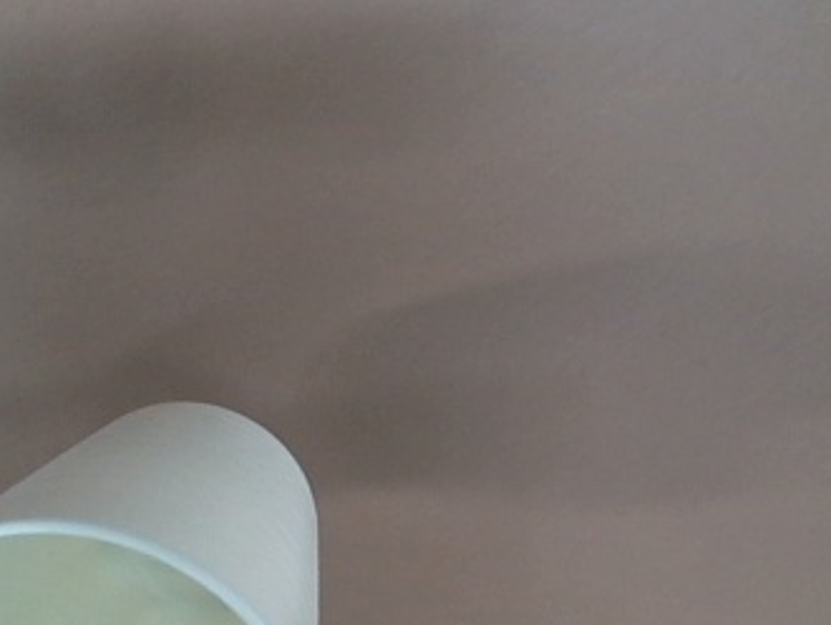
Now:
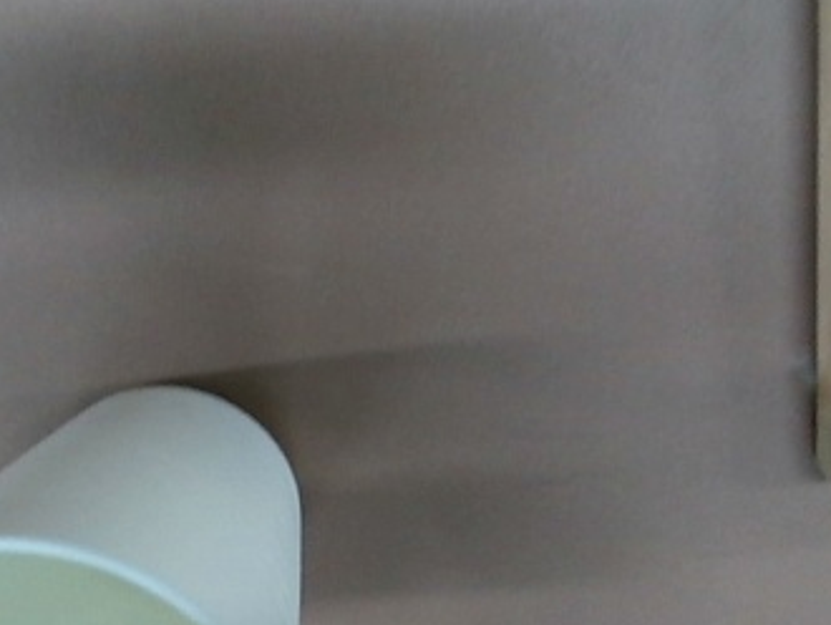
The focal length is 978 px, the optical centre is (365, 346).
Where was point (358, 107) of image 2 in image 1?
[749, 100]
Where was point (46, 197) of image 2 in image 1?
[497, 174]
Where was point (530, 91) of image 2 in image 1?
out of view
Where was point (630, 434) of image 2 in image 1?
out of view
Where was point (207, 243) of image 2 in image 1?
[620, 207]
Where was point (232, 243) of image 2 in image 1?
[640, 206]
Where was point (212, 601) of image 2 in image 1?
moved
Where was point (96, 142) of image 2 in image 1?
[543, 130]
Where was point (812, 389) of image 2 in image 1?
out of view
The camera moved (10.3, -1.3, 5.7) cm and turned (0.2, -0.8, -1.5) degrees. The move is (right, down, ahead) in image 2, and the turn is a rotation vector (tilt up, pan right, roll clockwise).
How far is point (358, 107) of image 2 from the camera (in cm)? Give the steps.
Same point in image 1: (749, 100)
Lens distortion: small
With the camera's turn undone = (749, 100) rotated by (-0.2, 0.8, 1.5) degrees = (771, 113)
Parallax in x = 771 − 358 = 413 px
Pixels from centre = 771 − 365 = 406 px
Depth = (focal length × move right − pixels from centre × move ahead) ÷ parallax = (978 × 10.3 − 406 × 5.7) ÷ 413 = (10073.4 − 2314.2) ÷ 413 = 7759.2 ÷ 413 = 18.8 cm
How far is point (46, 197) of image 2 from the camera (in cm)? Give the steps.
Same point in image 1: (497, 174)
Lens distortion: small
With the camera's turn undone = (497, 174) rotated by (-0.2, 0.8, 1.5) degrees = (515, 181)
Parallax in x = 515 − 46 = 469 px
Pixels from centre = 515 − 365 = 150 px
Depth = (focal length × move right − pixels from centre × move ahead) ÷ parallax = (978 × 10.3 − 150 × 5.7) ÷ 469 = (10073.4 − 855) ÷ 469 = 9218.4 ÷ 469 = 19.7 cm
